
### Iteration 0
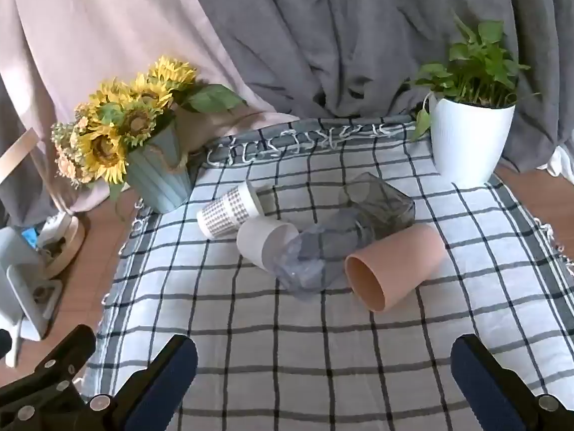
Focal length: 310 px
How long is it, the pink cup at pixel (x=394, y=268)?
0.12 metres
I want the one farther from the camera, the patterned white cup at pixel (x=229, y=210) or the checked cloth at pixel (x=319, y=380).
the patterned white cup
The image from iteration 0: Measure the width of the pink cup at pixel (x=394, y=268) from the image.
0.06 metres

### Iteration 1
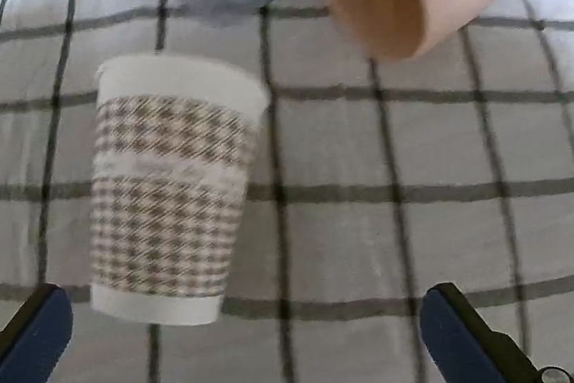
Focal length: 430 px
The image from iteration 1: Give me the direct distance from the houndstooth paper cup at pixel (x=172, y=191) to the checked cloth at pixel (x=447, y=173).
0.13 metres
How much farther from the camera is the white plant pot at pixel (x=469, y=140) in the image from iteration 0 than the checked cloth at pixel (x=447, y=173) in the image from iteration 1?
0.21 metres
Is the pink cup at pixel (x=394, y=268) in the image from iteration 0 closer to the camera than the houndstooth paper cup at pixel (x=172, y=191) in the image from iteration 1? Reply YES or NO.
NO
